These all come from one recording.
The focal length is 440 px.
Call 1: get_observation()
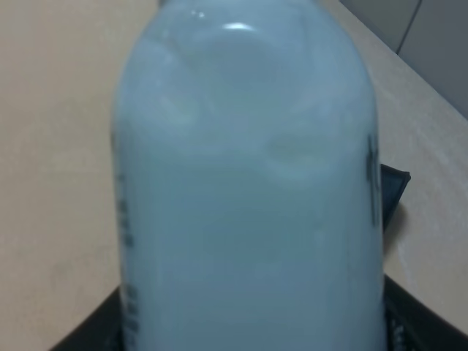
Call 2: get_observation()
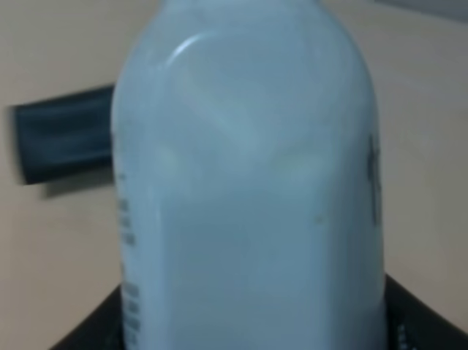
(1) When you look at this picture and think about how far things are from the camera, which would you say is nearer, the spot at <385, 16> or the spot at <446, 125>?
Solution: The spot at <446, 125>.
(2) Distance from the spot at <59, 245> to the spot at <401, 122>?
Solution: 0.260 m.
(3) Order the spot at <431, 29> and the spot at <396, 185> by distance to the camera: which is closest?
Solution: The spot at <396, 185>.
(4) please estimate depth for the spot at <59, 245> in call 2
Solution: 0.294 m.
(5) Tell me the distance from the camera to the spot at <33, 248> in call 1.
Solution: 0.220 m.
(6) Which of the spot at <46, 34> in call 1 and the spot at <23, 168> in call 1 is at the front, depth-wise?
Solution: The spot at <23, 168> in call 1.
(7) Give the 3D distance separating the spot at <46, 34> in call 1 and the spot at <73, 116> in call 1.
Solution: 0.069 m.
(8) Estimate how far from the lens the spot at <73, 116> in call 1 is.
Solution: 0.258 m.
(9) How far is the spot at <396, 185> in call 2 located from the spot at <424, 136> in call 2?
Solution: 0.046 m.
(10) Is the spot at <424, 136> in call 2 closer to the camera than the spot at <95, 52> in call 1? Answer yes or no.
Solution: No.
